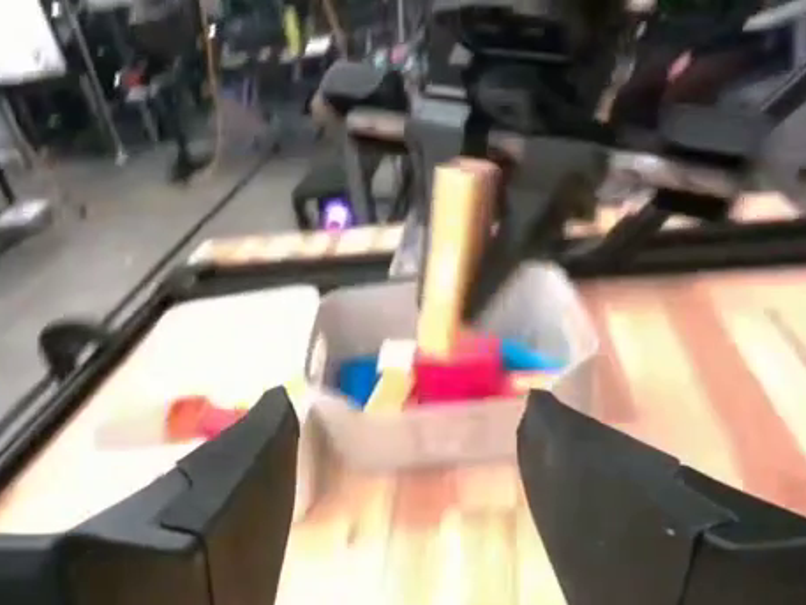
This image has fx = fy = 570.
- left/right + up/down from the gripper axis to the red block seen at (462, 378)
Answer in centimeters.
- 6.8 cm right, 12.2 cm down
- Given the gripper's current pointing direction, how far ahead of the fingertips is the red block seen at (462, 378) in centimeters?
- roughly 27.5 cm
